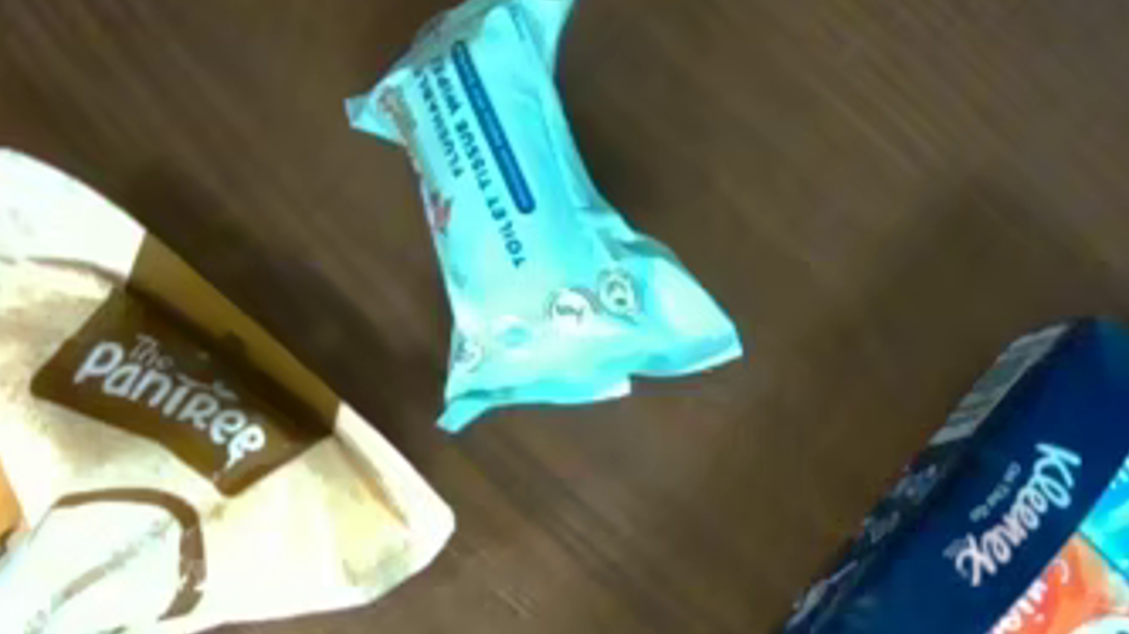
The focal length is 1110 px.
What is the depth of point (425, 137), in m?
0.289
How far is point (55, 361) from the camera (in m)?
0.279
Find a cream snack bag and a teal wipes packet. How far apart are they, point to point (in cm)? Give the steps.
Cream snack bag: pixel (198, 503), depth ≈ 27.1 cm
Teal wipes packet: pixel (581, 313), depth ≈ 28.4 cm
Offset across the image ≈ 10.6 cm
Depth offset = 28.4 - 27.1 = 1.3 cm
Straight-line distance = sqrt(offset across the image^2 + depth offset^2) = sqrt(10.6^2 + 1.3^2) = 10.7 cm
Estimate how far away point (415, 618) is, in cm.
31.7
